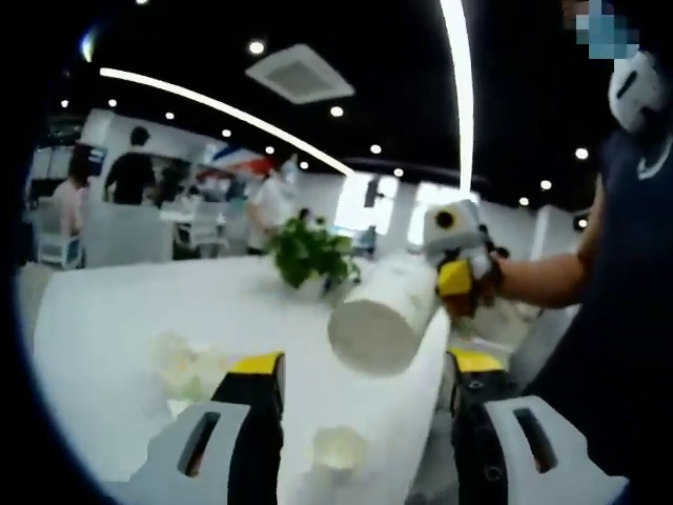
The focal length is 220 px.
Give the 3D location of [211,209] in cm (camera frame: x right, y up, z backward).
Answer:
(-190.8, 63.3, -240.3)

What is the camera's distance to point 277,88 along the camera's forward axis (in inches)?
75.81

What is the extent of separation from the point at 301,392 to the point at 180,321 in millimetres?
394

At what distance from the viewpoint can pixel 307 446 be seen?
0.26 metres

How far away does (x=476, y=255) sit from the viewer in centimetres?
24.1

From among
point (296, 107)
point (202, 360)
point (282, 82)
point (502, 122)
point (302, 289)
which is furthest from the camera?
point (296, 107)

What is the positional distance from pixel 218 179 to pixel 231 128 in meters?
1.38

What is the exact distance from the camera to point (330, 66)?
151.1 cm

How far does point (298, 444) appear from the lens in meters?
0.25

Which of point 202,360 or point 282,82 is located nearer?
point 202,360

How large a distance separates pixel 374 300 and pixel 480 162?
486.8 centimetres

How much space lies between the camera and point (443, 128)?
3154 mm

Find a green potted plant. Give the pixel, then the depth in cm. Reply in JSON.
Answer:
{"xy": [310, 258], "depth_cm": 77.0}

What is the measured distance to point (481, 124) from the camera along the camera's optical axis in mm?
2537

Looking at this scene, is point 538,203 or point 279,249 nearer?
point 279,249

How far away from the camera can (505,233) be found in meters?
4.63

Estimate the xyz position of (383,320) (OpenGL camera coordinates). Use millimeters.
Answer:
(13, -32, -113)

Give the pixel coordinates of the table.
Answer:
(117, 316)

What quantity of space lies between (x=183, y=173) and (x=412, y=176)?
5666 millimetres
